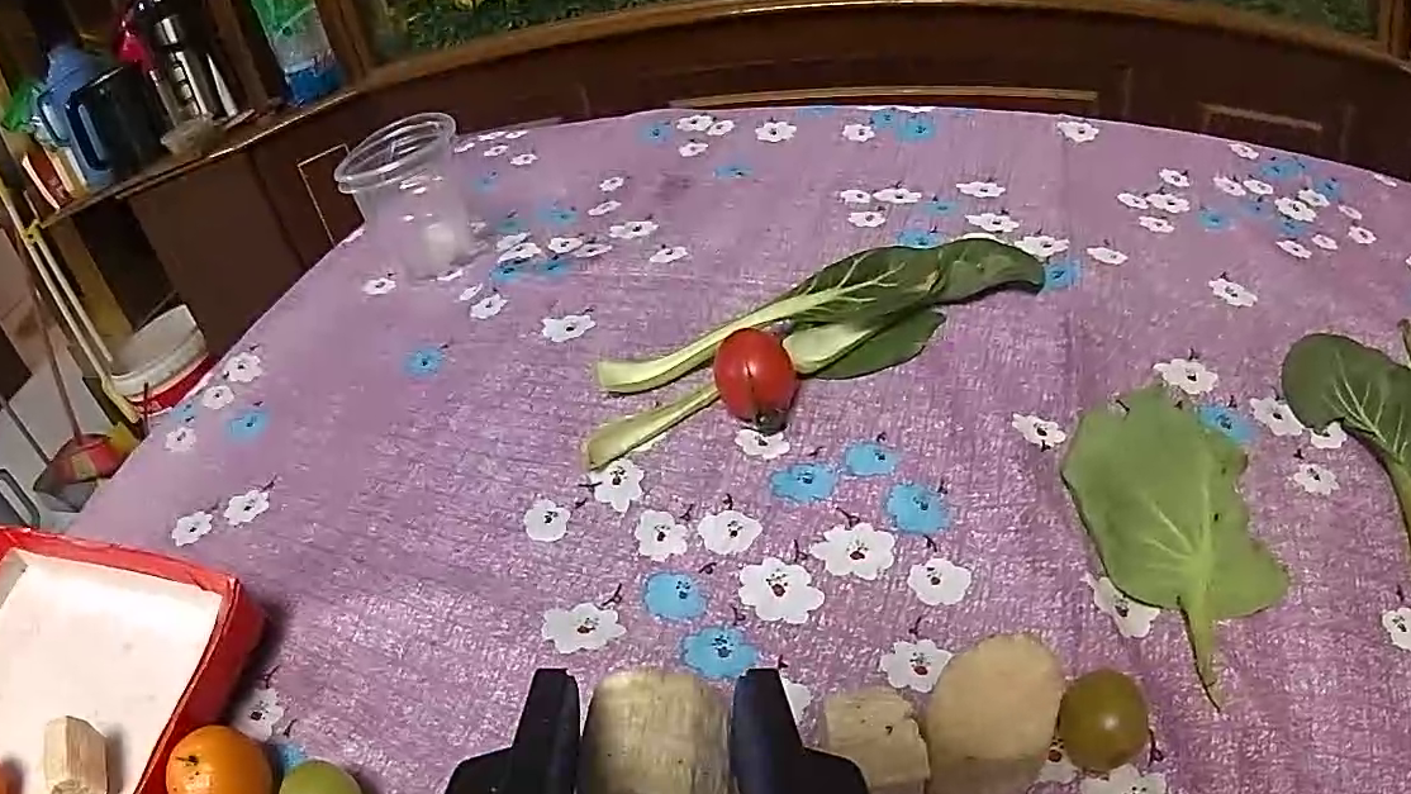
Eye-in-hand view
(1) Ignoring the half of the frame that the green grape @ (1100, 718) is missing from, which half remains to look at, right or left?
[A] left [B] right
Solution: B
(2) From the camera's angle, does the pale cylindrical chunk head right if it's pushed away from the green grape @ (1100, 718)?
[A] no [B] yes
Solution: A
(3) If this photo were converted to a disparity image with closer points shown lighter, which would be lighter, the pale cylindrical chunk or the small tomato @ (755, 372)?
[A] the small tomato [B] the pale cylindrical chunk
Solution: B
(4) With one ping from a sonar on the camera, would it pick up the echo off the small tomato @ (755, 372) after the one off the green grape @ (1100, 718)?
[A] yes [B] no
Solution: A
